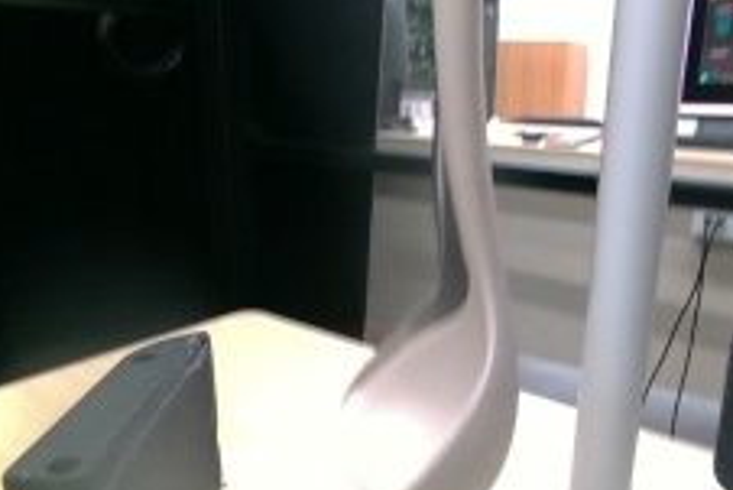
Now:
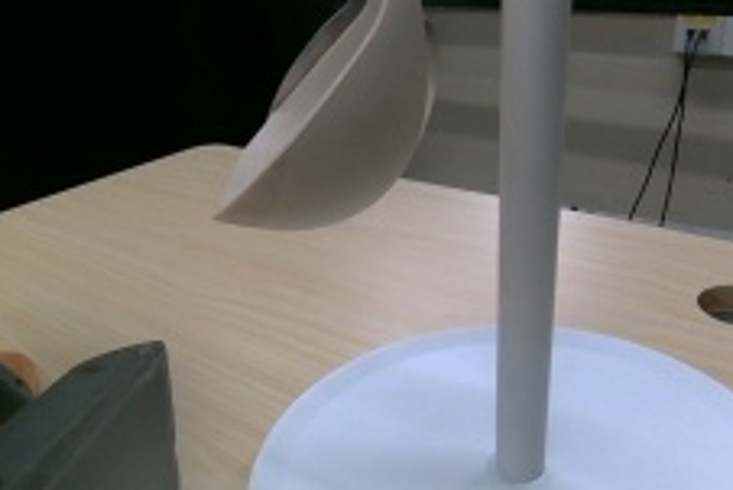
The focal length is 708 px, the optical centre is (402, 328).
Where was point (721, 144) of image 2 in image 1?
out of view
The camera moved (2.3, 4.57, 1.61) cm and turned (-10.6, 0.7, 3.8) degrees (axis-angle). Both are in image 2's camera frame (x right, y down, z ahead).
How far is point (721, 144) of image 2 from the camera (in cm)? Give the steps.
In image 1: out of view, so can't triangulate
Depth by eye ≈ 137.2 cm
